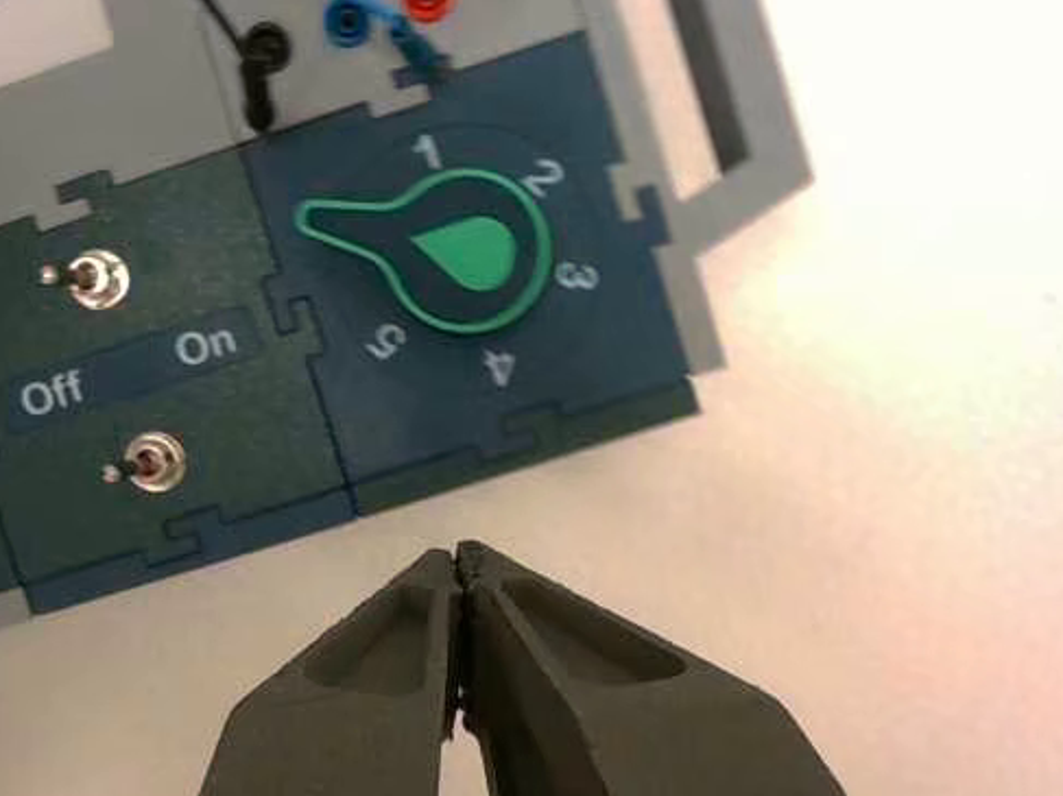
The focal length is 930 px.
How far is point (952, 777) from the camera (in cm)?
34.3
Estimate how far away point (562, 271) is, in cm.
25.5
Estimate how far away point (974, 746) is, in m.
0.342
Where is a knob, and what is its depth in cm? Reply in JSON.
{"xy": [446, 254], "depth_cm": 23.6}
